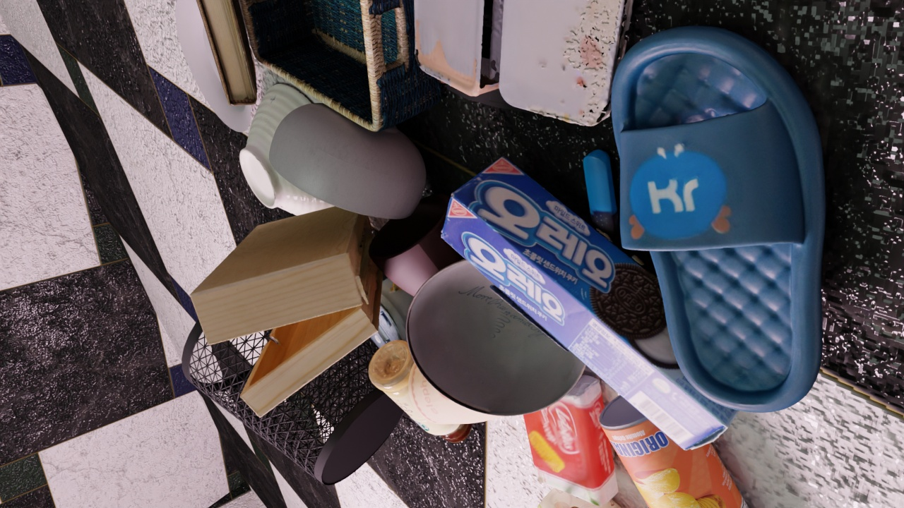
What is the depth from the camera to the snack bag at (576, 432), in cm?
57.4
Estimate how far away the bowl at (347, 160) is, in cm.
55.5
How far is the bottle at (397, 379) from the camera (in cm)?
72.1
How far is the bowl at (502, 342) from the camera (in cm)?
53.9
